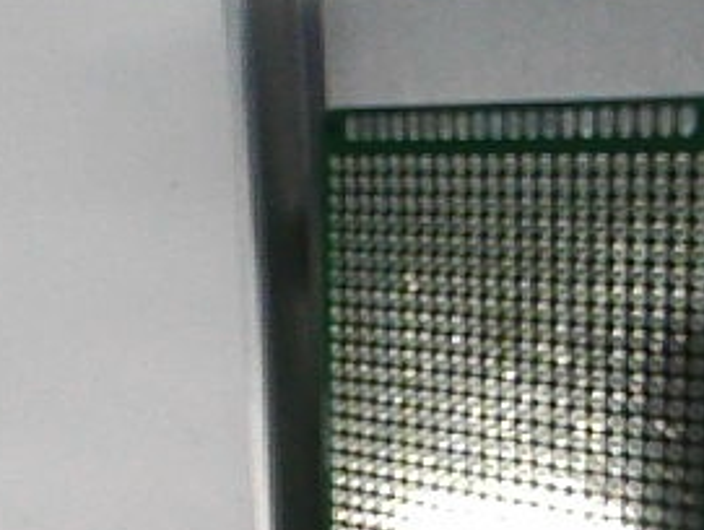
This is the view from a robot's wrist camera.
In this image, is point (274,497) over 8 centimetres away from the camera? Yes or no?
Yes
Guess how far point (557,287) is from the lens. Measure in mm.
It's 152 millimetres away.
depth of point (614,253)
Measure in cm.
The camera is 14.7 centimetres from point (614,253).
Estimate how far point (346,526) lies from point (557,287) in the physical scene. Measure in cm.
Approximately 4.8 centimetres.
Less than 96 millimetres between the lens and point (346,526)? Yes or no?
No
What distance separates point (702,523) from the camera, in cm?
14.1 centimetres or so.
